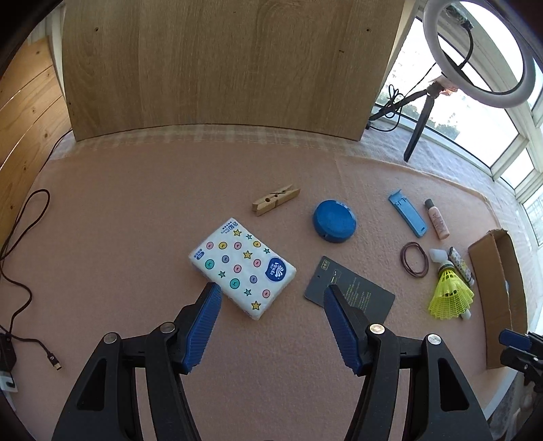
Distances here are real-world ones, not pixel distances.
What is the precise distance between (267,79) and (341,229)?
0.757ft

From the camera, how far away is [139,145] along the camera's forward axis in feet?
0.700

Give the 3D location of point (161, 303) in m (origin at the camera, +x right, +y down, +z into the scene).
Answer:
(-0.084, 0.056, 0.134)

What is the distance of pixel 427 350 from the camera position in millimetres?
52

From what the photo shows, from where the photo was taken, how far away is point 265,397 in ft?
0.383

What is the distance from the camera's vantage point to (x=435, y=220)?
9.58 inches

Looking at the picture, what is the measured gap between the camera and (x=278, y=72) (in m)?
0.234

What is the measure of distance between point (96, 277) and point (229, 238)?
0.128 meters

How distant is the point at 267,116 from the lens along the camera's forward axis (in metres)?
0.290

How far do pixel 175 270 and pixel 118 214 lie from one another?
88mm

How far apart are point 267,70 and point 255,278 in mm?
271

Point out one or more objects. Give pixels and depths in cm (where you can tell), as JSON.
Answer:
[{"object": "cable", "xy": [30, 294]}, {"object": "blue round lid", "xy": [334, 221], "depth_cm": 19.6}, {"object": "wooden board", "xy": [221, 68], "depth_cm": 21.9}, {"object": "dark card", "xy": [350, 292], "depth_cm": 17.4}, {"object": "clothespin", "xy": [276, 199], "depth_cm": 19.4}, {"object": "white tissue pack", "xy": [242, 268], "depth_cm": 13.9}]

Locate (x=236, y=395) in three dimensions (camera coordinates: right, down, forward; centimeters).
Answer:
(-2.6, 12.0, 11.3)

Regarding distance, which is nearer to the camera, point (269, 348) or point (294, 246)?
point (269, 348)

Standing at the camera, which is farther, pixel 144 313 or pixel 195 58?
pixel 195 58

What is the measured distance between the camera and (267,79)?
9.51 inches

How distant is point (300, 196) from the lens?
21.6 cm

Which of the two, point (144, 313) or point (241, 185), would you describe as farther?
point (241, 185)
